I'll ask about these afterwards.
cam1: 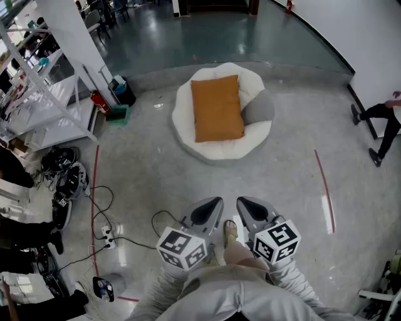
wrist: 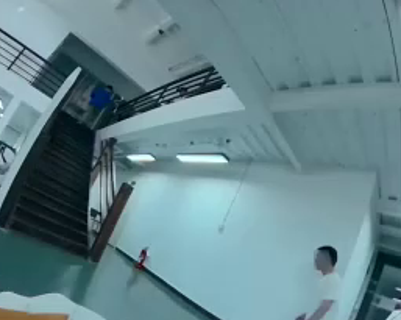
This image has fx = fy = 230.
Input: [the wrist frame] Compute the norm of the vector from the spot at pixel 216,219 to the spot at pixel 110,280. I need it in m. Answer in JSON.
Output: {"estimate_m": 1.9}
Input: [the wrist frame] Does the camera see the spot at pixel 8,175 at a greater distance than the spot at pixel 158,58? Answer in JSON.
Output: {"estimate": false}
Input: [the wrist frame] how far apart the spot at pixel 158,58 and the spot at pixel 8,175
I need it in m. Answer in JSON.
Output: {"estimate_m": 6.5}
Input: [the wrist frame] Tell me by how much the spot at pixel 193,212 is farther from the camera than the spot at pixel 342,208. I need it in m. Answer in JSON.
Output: {"estimate_m": 1.6}
